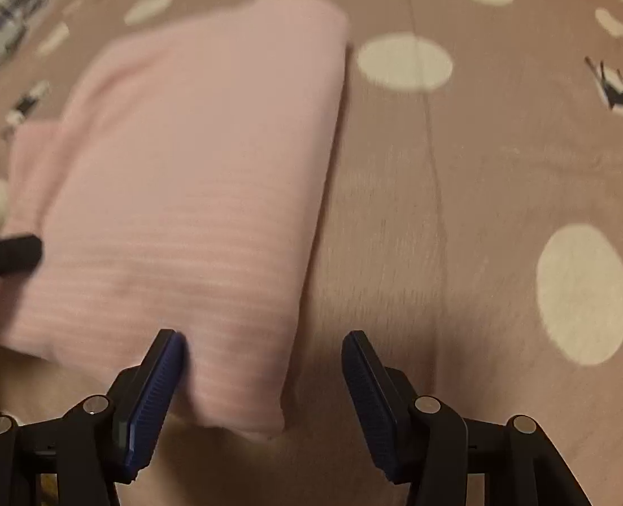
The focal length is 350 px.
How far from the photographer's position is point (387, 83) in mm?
191

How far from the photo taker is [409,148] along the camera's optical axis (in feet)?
0.552

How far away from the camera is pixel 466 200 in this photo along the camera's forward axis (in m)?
0.153

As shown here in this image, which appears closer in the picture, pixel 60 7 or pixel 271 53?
pixel 271 53

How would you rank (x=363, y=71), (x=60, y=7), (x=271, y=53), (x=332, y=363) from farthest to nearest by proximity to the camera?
(x=60, y=7)
(x=363, y=71)
(x=271, y=53)
(x=332, y=363)

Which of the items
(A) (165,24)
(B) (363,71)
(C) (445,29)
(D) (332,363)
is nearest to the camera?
(D) (332,363)

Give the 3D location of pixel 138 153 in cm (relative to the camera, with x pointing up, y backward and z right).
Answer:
(4.7, -14.4, -8.0)

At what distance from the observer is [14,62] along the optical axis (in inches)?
14.29

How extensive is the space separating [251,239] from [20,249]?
0.383 ft

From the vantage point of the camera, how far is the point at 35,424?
57 mm

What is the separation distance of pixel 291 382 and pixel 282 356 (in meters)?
0.023

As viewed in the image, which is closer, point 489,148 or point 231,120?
point 231,120

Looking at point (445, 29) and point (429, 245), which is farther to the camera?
point (445, 29)

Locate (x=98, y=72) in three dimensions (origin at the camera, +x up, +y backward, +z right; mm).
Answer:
(124, -180, -140)

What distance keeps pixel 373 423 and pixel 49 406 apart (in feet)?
0.531

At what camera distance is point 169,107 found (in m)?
0.154

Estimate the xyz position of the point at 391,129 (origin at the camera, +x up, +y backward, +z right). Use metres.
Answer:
(0.065, -0.175, 0.044)

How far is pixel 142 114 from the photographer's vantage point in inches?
6.15

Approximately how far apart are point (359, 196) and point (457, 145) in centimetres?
6.3

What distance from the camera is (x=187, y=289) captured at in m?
0.112

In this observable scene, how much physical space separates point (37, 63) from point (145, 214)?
0.452 meters

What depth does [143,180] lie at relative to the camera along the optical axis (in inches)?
5.35

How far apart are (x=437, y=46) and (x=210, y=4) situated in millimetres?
239
